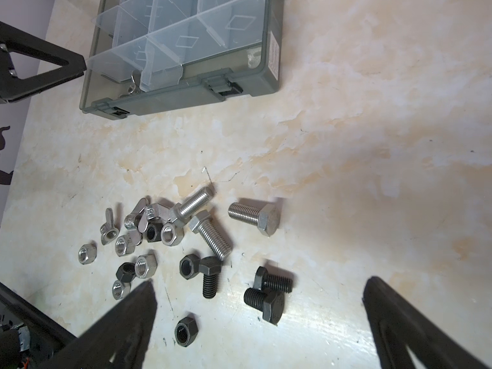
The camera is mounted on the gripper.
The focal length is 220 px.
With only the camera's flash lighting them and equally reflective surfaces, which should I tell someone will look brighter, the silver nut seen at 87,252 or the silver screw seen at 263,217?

the silver screw

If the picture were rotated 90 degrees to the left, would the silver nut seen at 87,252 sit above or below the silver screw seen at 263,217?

below

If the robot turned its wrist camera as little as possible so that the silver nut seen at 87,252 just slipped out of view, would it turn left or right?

right

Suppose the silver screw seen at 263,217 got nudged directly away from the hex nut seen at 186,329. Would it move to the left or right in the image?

right

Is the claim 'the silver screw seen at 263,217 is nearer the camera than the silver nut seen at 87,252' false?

no

